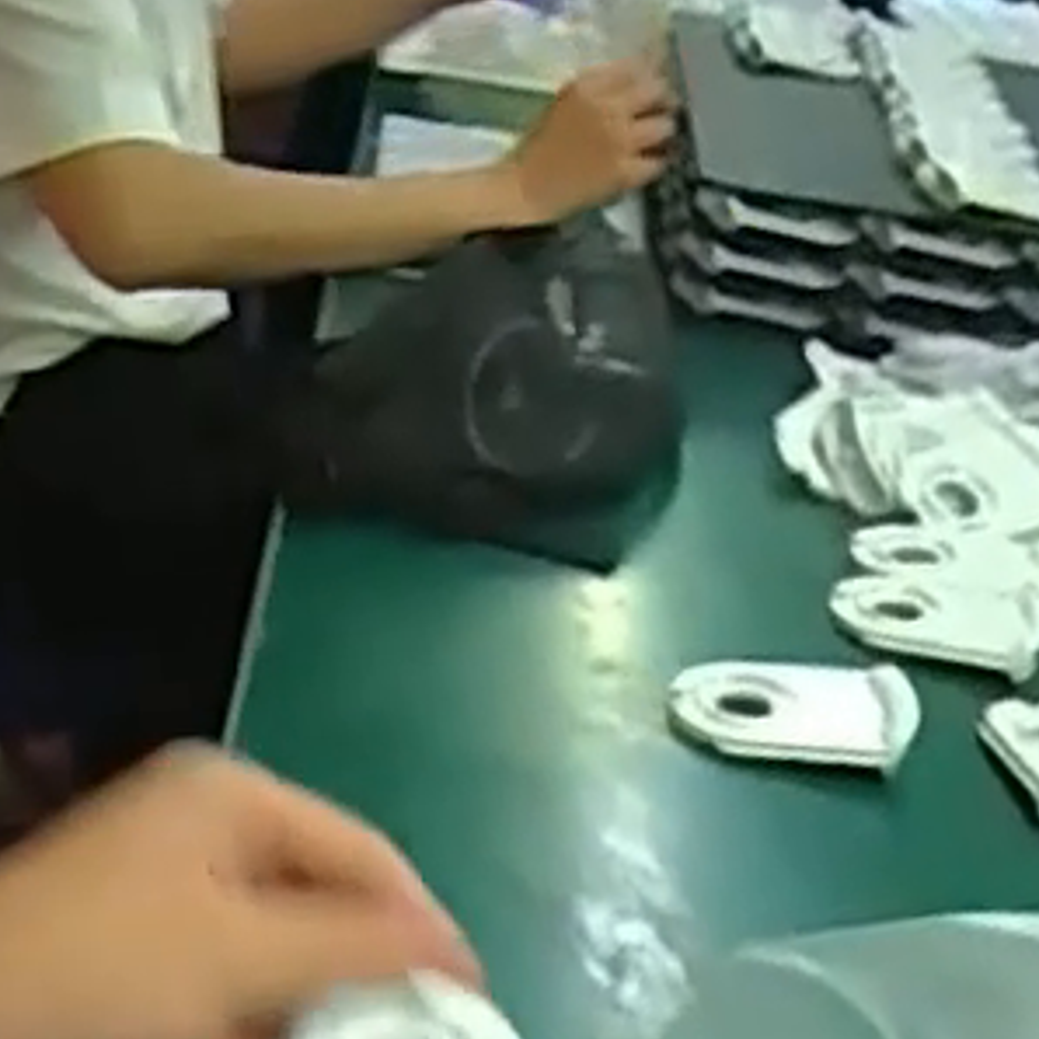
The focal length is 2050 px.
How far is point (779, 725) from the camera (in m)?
0.737
